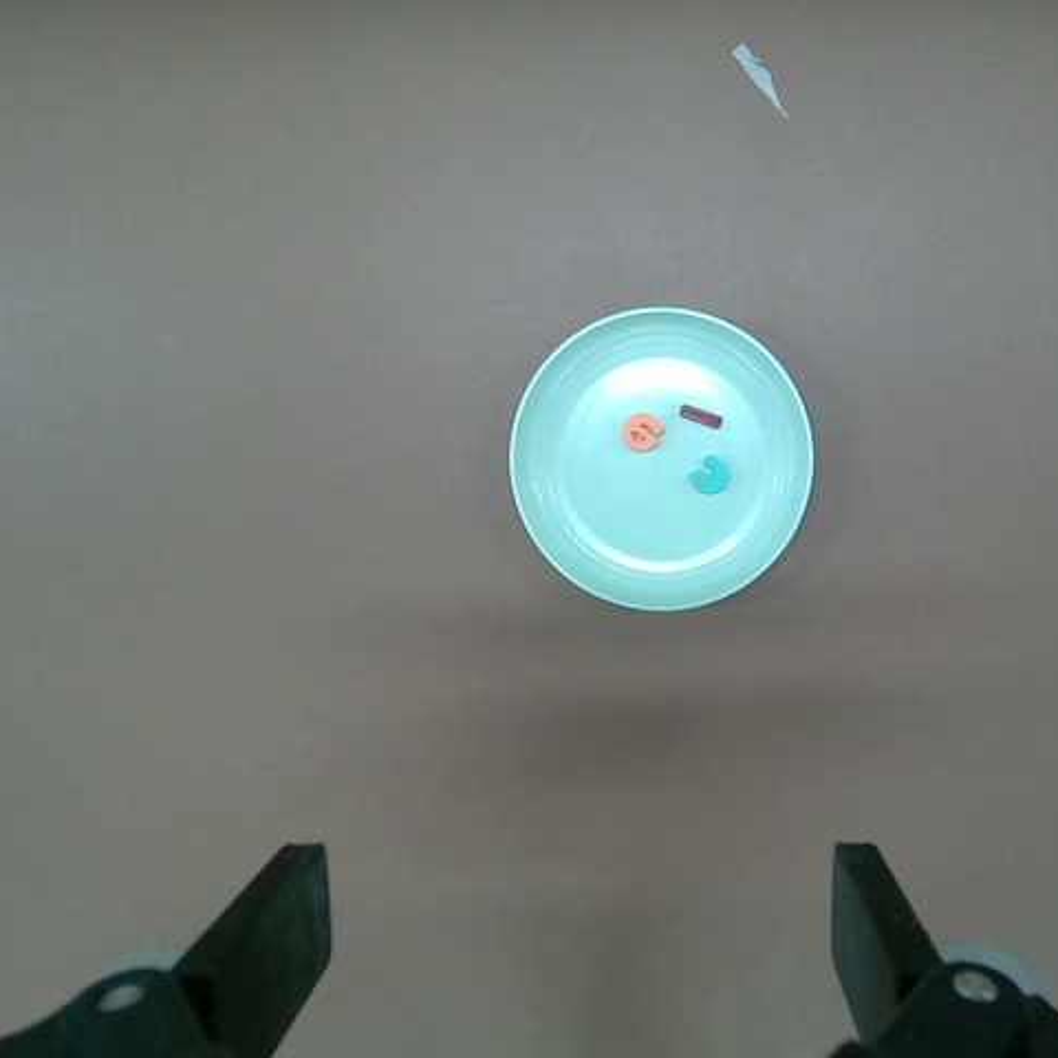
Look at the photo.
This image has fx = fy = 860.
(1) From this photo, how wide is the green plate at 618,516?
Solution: 7.8 in
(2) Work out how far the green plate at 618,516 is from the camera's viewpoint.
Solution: 22.9 in
